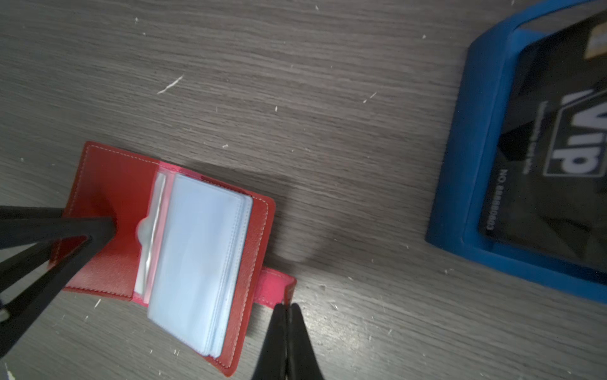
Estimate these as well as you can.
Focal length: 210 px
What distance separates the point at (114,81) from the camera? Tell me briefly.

It's 0.166 m away.

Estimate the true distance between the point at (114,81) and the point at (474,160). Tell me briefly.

I'd say 0.245 m.

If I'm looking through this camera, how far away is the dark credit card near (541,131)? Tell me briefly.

The dark credit card near (541,131) sits about 0.088 m away.

